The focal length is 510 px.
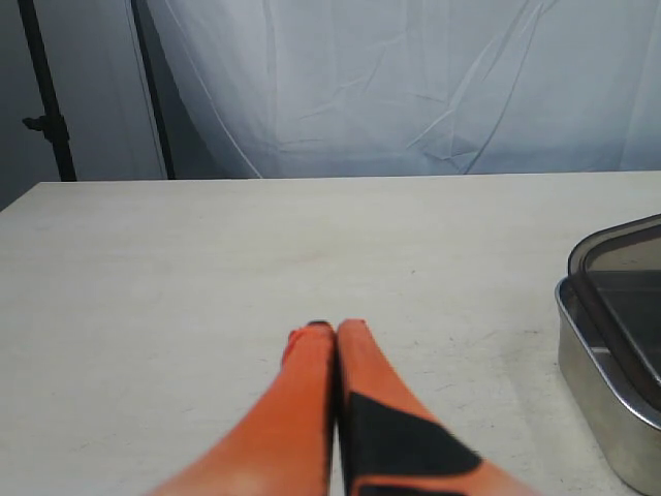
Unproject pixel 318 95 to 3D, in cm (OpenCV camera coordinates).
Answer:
(-1.5, -18.1, 71.4)

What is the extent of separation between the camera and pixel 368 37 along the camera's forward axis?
0.677 meters

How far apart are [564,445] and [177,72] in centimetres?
72.2

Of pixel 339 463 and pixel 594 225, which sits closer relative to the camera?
pixel 339 463

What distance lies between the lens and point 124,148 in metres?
1.117

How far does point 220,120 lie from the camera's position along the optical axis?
0.791 metres

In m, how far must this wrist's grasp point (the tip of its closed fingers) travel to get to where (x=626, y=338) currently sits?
0.257

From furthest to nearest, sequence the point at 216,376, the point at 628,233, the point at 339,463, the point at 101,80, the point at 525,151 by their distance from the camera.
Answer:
the point at 101,80, the point at 525,151, the point at 216,376, the point at 628,233, the point at 339,463

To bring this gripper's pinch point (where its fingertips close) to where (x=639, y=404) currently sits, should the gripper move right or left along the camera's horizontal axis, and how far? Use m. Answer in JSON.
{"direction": "right", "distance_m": 0.159}

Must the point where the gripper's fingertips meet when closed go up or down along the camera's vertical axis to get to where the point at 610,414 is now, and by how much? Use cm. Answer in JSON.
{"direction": "down", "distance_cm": 7.5}

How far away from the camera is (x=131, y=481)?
309 mm

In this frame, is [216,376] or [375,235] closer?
[216,376]

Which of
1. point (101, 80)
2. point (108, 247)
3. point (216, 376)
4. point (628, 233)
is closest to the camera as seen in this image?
point (628, 233)

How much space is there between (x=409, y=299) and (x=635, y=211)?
1.066 ft

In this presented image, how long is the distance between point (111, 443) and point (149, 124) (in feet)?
2.856

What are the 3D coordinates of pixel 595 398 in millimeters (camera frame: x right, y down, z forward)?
(160, 104, 309)

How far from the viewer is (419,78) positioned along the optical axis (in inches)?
27.64

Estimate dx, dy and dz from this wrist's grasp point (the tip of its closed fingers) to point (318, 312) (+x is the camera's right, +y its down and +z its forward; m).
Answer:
(-0.011, 0.045, 0.324)

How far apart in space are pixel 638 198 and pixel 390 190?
297 mm

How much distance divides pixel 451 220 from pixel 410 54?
249mm

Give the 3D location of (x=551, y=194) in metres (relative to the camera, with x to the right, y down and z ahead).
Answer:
(0.277, -0.037, 0.639)

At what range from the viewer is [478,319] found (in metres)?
0.430

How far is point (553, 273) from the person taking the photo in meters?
0.486

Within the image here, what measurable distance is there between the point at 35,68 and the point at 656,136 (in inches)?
34.51

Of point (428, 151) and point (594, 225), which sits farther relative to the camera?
point (428, 151)

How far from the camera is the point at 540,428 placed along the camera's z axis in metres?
0.333

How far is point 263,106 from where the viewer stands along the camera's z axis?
29.02 inches
